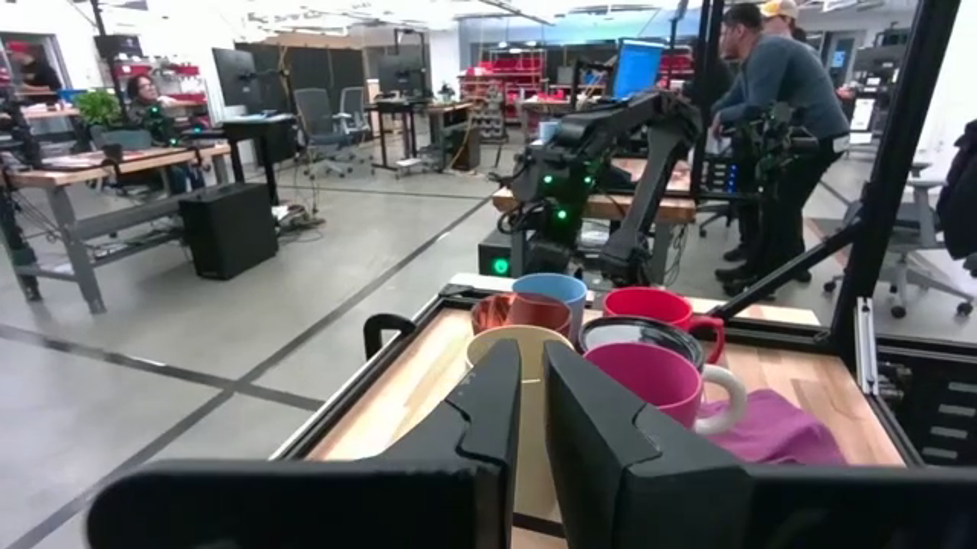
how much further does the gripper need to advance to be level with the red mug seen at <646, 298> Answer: 376 millimetres
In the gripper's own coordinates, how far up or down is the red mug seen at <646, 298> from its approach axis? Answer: down 137 millimetres
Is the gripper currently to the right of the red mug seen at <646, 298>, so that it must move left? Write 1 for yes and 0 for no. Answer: 0
